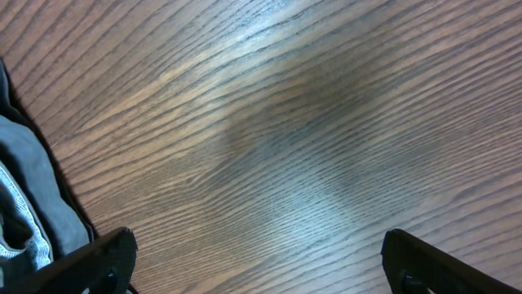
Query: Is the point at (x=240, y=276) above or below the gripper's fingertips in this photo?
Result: below
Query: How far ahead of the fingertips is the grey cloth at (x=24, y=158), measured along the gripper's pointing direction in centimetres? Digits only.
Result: 11.9
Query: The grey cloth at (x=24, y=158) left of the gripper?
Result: yes
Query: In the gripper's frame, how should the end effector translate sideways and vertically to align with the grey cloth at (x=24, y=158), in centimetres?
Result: 19.4 left, then 2.8 down
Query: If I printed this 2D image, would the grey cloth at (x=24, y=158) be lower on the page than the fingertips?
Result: no
